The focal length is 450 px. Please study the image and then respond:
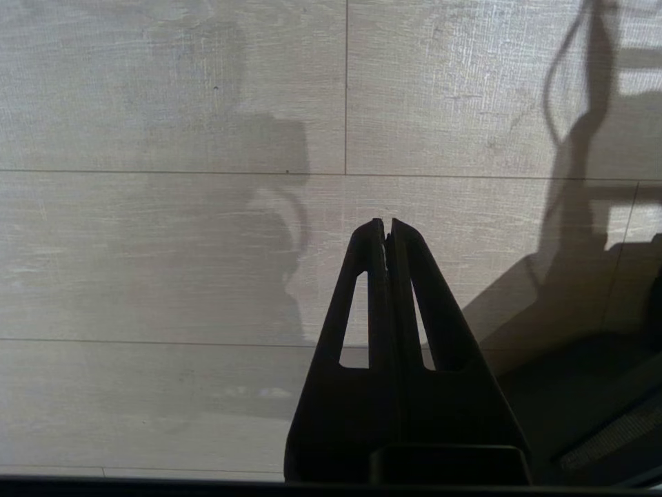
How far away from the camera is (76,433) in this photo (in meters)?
0.572

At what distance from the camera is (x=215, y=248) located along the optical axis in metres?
0.465

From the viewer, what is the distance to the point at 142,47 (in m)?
0.398

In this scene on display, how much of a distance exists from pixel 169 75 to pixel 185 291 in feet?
0.707

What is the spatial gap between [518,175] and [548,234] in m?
0.070

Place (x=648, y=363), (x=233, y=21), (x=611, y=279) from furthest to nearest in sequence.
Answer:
(x=611, y=279), (x=233, y=21), (x=648, y=363)

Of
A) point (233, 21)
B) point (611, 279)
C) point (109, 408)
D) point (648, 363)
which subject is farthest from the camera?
point (109, 408)

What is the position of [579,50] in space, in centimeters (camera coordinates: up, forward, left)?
(17.0, 37.7, -21.4)

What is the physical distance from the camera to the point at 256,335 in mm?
501

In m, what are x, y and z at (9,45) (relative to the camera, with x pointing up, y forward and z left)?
(0.178, 0.405, 0.282)

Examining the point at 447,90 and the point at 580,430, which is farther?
the point at 447,90

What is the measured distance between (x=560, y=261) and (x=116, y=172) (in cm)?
45.2

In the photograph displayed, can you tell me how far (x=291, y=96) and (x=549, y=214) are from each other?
0.271 m

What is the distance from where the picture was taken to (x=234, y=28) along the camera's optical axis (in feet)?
1.273

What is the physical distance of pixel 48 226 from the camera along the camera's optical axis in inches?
18.44

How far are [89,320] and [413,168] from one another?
39.0cm

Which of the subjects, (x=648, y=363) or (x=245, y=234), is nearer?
(x=648, y=363)

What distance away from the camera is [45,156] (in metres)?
0.440

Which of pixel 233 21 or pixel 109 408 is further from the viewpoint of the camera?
pixel 109 408

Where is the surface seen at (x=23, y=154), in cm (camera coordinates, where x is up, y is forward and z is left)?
(9.0, 44.1, 29.6)

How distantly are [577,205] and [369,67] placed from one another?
239 millimetres

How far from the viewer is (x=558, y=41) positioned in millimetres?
376

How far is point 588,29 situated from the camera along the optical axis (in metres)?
0.371
